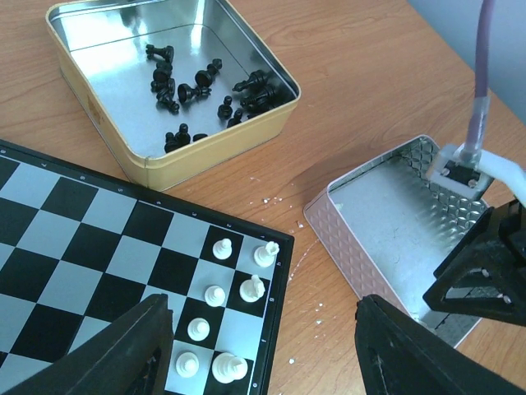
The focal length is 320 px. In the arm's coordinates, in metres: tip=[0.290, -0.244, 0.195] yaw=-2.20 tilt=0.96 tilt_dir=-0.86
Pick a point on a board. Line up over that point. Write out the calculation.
Board: at (94, 242)
Going straight down, the gripper lands at: (197, 347)
Gap right in the image ~ -0.085 m
Gap up in the image ~ 0.071 m
Image right, in the arm's axes = (cos(yaw), sin(yaw)) = (cos(-2.20), sin(-2.20)) = (-0.589, -0.808)
Image up, in the arm's axes = (-sin(yaw), cos(yaw)) = (0.808, -0.589)
Move = gap right * image right + gap up * image up = -0.085 * (-0.589, -0.808) + 0.071 * (0.808, -0.589) = (0.107, 0.027) m
Goal = tip + move = (0.290, -0.244) + (0.107, 0.027) = (0.397, -0.217) m
Distance to move = sqrt(0.107**2 + 0.027**2) = 0.110 m
Lined up before moving (within 0.02 m)? 0.110 >= 0.02, so no
